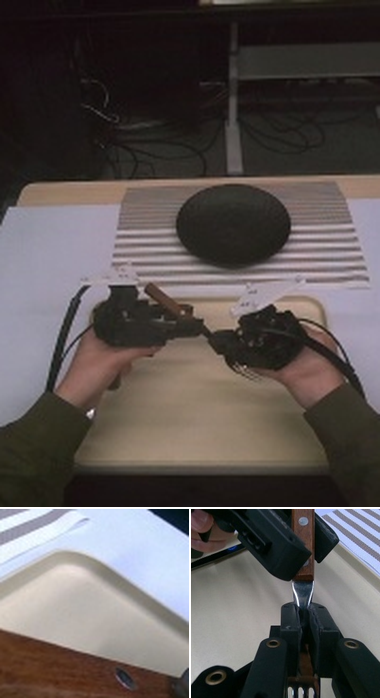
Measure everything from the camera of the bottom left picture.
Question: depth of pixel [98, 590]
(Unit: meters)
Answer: 0.310 m

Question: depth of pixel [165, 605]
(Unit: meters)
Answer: 0.315 m

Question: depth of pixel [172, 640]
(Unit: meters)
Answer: 0.304 m

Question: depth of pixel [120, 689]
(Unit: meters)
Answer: 0.079 m

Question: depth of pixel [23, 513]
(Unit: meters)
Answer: 0.358 m

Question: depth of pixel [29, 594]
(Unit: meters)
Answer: 0.268 m

